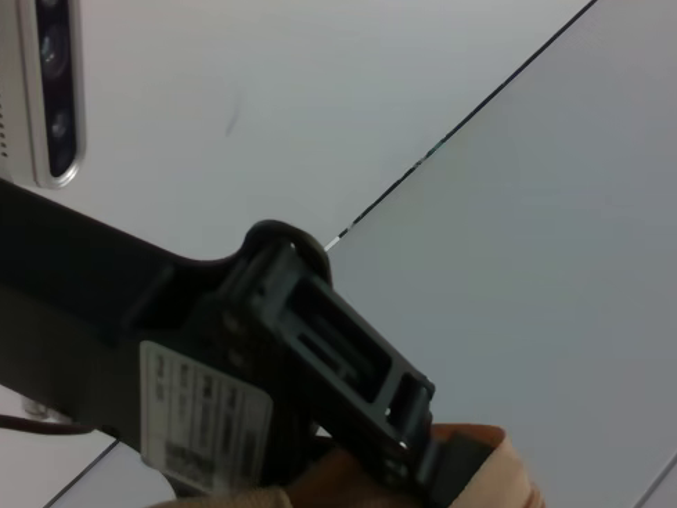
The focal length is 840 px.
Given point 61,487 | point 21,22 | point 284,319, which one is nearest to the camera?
point 284,319

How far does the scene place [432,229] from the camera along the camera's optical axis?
0.78 meters

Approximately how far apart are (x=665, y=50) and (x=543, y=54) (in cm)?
13.3

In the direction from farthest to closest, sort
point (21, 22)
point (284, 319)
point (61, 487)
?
1. point (61, 487)
2. point (21, 22)
3. point (284, 319)

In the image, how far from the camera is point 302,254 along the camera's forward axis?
158 mm

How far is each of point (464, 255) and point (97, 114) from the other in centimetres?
32.7

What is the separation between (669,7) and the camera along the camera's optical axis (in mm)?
847

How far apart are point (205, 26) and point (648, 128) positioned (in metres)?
0.40

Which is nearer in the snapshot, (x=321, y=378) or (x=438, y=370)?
(x=321, y=378)

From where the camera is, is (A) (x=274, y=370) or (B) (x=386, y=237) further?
(B) (x=386, y=237)

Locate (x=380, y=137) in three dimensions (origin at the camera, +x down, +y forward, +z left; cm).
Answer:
(-11.4, 82.0, -4.1)

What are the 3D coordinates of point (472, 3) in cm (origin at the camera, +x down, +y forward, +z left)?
(-24.6, 81.9, -13.2)

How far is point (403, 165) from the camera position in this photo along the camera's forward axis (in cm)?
84.7

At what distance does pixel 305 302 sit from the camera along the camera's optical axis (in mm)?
156

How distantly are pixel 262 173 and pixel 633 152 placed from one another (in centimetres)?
33.3

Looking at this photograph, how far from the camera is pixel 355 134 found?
80.5 centimetres

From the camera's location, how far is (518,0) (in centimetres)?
84.6

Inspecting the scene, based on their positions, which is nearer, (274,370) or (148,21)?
(274,370)

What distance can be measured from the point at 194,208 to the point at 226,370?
0.60 m

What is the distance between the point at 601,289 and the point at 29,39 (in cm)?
50.7

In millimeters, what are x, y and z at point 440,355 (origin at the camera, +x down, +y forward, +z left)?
(82, 677, -83)

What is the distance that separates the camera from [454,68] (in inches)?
32.89

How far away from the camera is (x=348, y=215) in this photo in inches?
32.84
